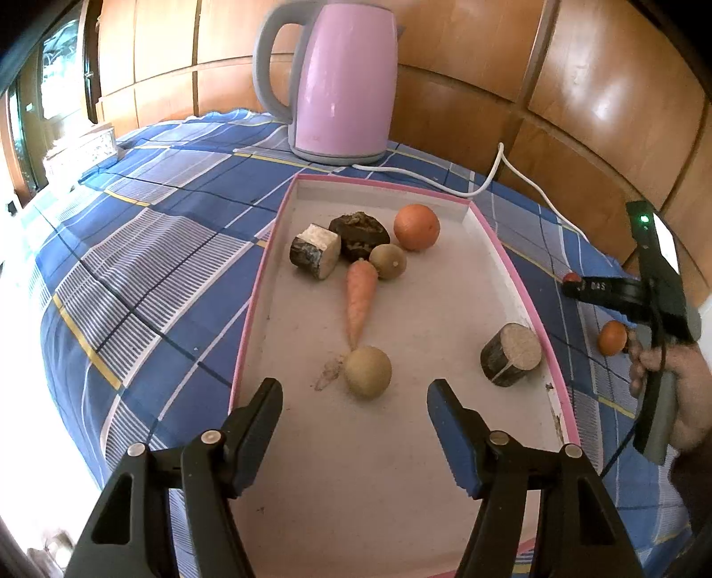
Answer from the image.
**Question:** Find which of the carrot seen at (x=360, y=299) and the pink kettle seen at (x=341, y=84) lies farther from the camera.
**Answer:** the pink kettle

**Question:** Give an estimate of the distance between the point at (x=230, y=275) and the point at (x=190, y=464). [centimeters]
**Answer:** about 15.2 centimeters

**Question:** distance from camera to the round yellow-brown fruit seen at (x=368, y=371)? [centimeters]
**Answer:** about 12.9 centimeters

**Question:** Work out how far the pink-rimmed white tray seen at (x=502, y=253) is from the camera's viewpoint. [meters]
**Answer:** about 0.207 meters

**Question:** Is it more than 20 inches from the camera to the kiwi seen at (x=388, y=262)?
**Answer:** no

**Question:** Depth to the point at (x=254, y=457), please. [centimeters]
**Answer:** about 7.4 centimeters

